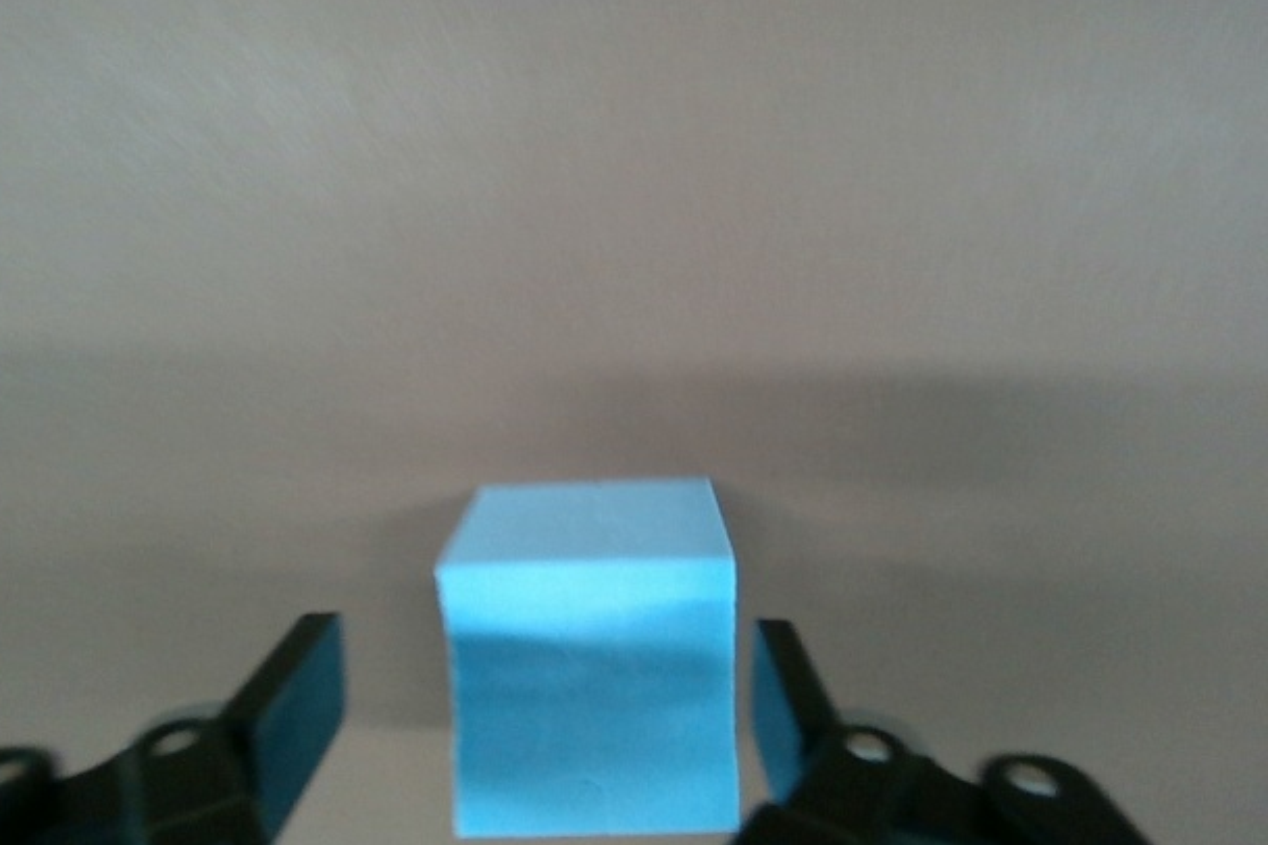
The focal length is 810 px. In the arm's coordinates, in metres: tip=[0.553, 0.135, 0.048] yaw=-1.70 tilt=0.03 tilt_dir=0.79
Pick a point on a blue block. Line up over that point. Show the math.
Blue block: pixel (590, 590)
Where the gripper would land: (553, 646)
Offset right in the picture ≈ 0.007 m
Offset up in the picture ≈ 0.015 m
Picture right, in the arm's axes = (cos(yaw), sin(yaw)) = (cos(-1.70), sin(-1.70)) = (-0.129, -0.992)
Picture up, in the arm's axes = (-sin(yaw), cos(yaw)) = (0.992, -0.129)
Move = offset right * picture right + offset up * picture up = 0.007 * (-0.129, -0.992) + 0.015 * (0.992, -0.129) = (0.014, -0.009) m
Target = tip + move = (0.553, 0.135) + (0.014, -0.009) = (0.567, 0.126) m
Length of the move = sqrt(0.014^2 + (-0.009)^2) = 0.017 m
Lined up to begin with (within 0.02 m)? 0.017 < 0.02, so yes
